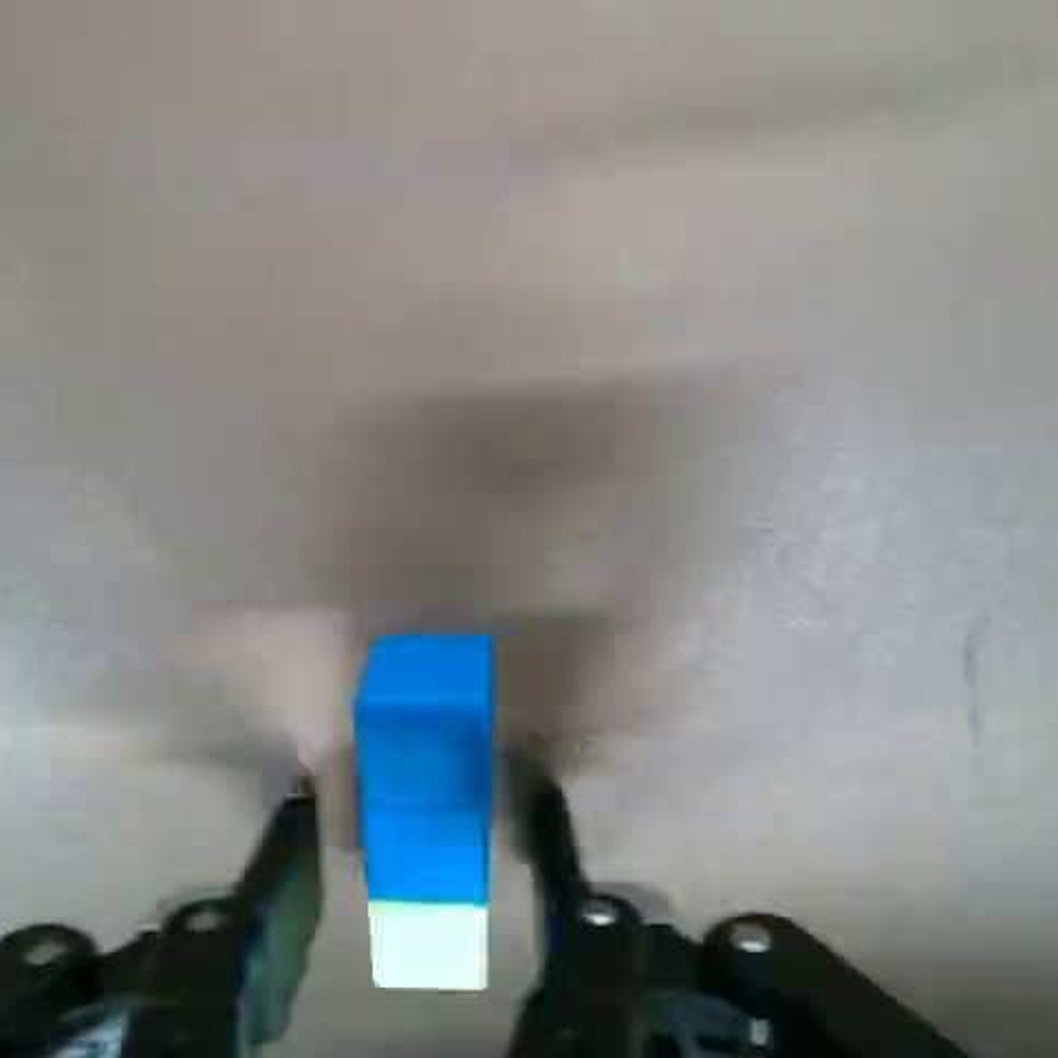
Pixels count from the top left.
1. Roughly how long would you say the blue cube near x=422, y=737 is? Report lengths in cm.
Approx. 5.8 cm
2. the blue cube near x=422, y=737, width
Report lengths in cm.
Approx. 2.0 cm
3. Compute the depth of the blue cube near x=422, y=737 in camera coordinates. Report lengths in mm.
Approx. 121 mm
